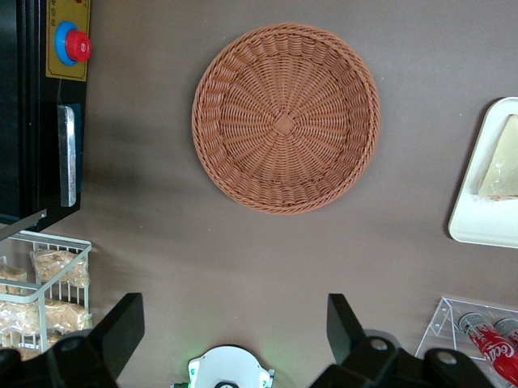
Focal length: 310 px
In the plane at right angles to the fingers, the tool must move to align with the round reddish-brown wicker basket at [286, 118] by 6 centimeters to the right and 12 centimeters up.
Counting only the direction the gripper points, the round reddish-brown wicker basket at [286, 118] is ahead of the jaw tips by 39 centimeters.
